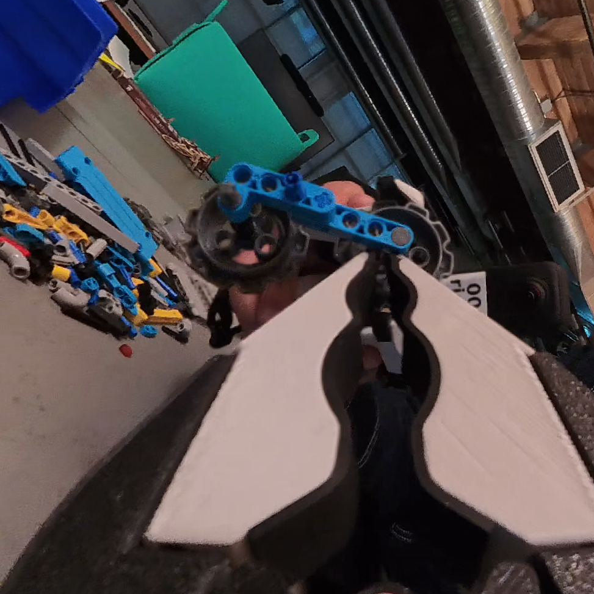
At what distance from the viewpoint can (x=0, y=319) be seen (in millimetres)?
254

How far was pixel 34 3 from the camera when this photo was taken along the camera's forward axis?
378 millimetres

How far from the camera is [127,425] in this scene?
0.274 meters

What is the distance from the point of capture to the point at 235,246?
0.151 meters

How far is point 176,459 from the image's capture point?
0.078 meters

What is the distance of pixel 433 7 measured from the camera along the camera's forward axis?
4669 millimetres

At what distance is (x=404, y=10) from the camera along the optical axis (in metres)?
4.875
